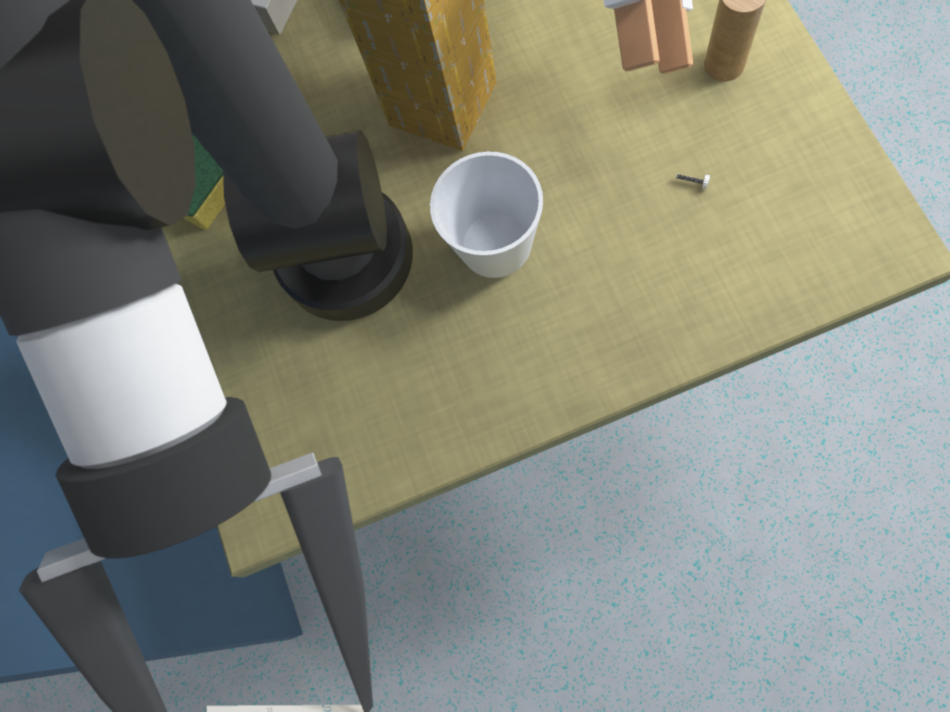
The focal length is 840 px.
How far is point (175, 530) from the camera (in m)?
0.32
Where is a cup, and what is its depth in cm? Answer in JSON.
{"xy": [488, 211], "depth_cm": 69.6}
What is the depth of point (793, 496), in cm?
123.7
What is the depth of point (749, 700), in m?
1.17
